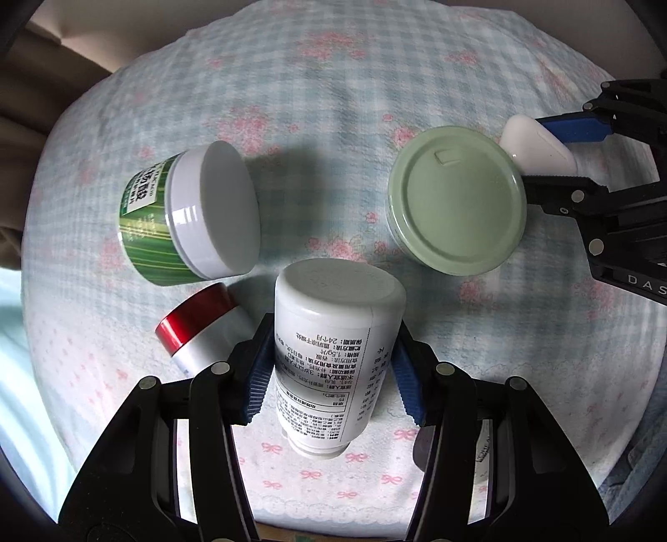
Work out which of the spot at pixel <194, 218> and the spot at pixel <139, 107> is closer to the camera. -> The spot at pixel <194, 218>
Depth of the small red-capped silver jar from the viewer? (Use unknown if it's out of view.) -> 11 centimetres
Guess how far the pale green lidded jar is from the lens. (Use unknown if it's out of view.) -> 10 centimetres
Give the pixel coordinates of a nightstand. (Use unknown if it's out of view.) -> unknown
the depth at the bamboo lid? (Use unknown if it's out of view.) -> unknown
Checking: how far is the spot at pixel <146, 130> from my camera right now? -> 16 centimetres
